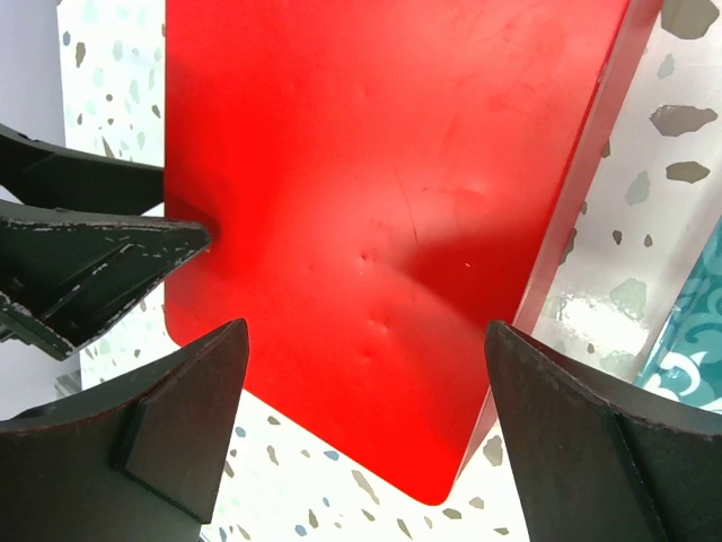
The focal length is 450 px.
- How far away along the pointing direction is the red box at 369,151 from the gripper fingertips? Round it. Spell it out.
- Seven centimetres.
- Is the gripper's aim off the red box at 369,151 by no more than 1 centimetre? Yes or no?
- No.
